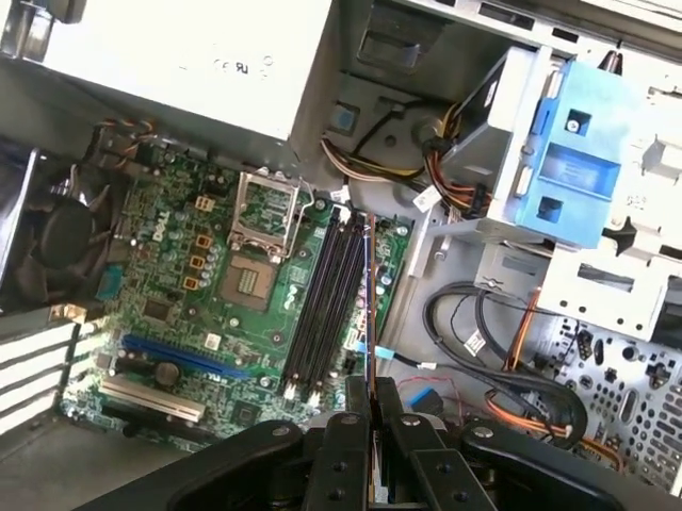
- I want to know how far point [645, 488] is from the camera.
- 8.2 cm.
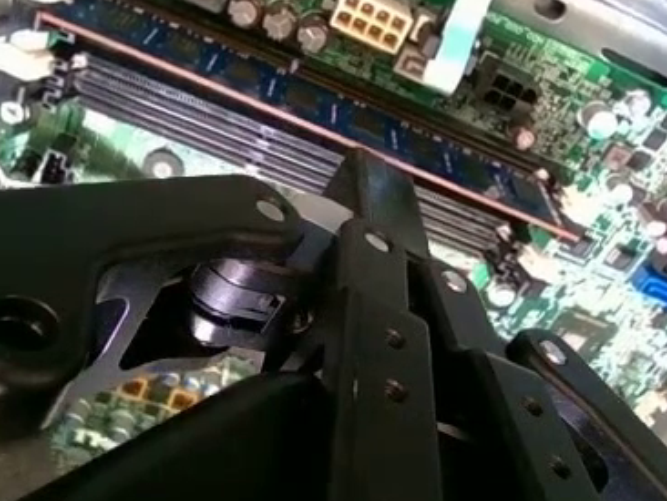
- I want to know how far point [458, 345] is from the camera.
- 10.5 cm.
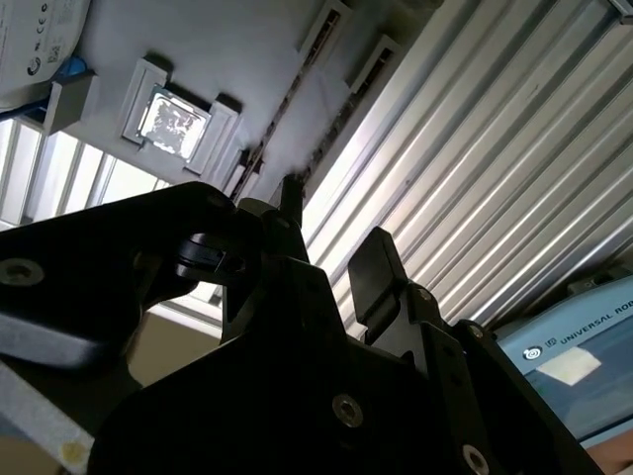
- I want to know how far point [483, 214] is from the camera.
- 31.0 cm.
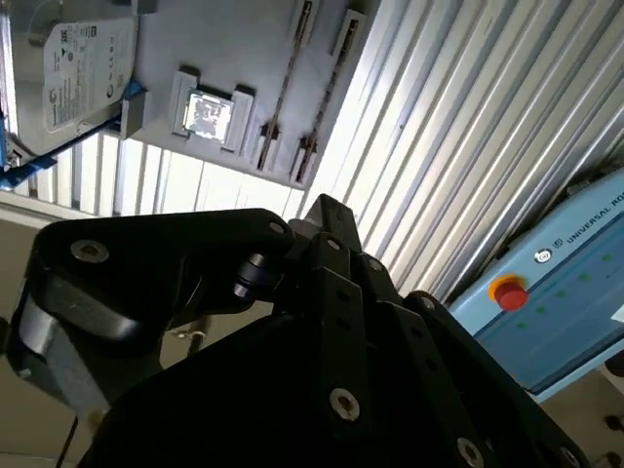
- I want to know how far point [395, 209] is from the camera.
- 39.2 cm.
